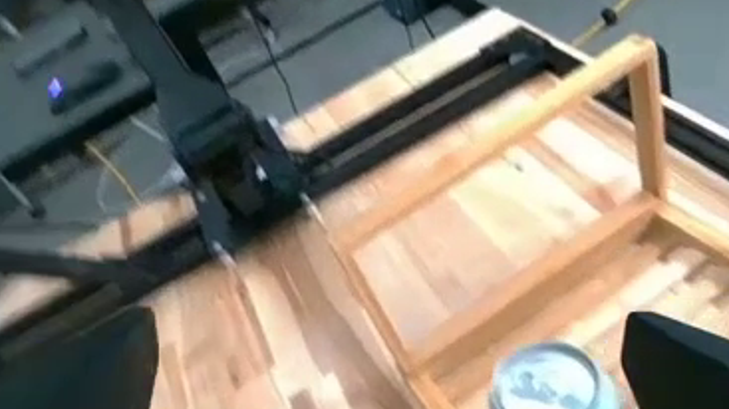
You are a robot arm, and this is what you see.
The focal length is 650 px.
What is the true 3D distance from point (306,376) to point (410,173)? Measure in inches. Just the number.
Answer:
10.0
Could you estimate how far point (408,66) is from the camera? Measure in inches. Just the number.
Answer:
32.8
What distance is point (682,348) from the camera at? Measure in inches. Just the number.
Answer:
3.6
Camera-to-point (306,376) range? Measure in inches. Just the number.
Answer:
21.4
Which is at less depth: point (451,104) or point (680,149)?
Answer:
point (680,149)
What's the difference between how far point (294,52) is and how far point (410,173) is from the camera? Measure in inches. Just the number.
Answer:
87.6
